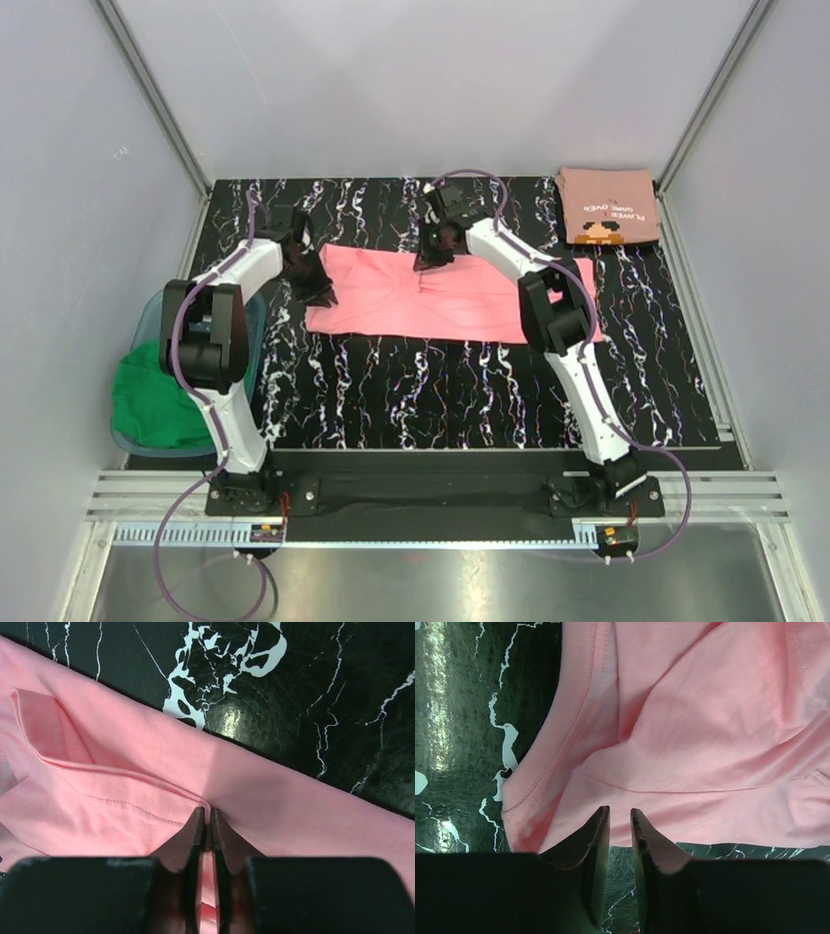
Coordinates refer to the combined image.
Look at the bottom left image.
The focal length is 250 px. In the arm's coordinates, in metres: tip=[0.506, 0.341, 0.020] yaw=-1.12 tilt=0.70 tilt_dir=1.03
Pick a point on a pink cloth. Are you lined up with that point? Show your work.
Pink cloth: pixel (96, 785)
Going straight down, the gripper lands at: (207, 813)
Error right in the picture ~ -0.076 m
Error up in the picture ~ 0.011 m
Picture right, in the arm's axes = (cos(yaw), sin(yaw)) = (cos(-1.12), sin(-1.12)) = (0.436, -0.900)
Picture up, in the arm's axes = (-sin(yaw), cos(yaw)) = (0.900, 0.436)
Move = error right * picture right + error up * picture up = -0.076 * (0.436, -0.900) + 0.011 * (0.900, 0.436) = (-0.023, 0.073) m
Goal = tip + move = (0.506, 0.341) + (-0.023, 0.073) = (0.483, 0.414) m
Distance to move = sqrt((-0.023)**2 + 0.073**2) = 0.077 m
Lined up (within 0.02 m)? 0.077 >= 0.02, so no
